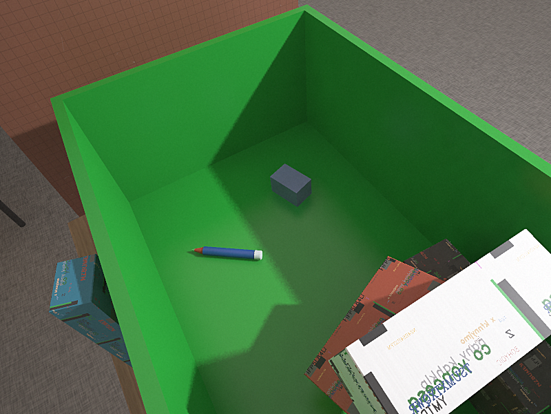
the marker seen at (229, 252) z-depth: 556 millimeters
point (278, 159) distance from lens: 684 millimeters
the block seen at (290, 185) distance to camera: 596 millimeters
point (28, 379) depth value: 1314 millimeters
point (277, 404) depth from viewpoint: 439 millimeters
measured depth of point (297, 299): 516 millimeters
